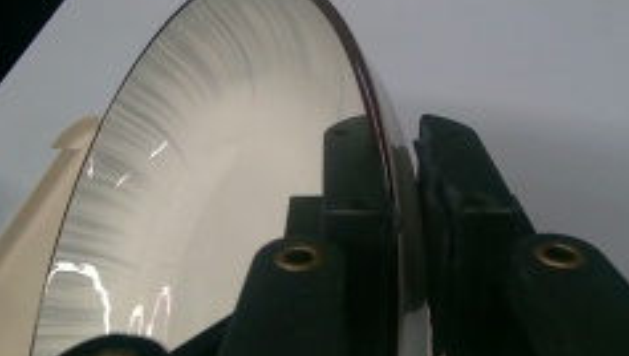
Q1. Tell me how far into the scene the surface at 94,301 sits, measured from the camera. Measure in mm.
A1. ~207 mm

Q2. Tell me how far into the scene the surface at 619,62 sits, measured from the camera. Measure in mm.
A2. ~262 mm

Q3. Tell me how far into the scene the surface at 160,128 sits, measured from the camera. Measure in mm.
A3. ~208 mm

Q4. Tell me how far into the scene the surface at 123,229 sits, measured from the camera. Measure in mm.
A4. ~213 mm

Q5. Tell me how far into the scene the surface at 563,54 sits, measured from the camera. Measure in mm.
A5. ~279 mm

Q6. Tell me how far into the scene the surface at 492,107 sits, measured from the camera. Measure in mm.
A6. ~287 mm

